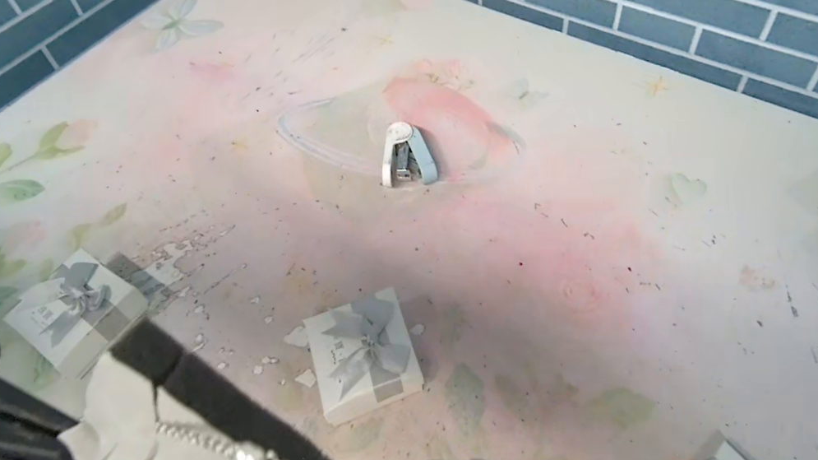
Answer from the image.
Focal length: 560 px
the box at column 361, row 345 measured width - 2.9 in
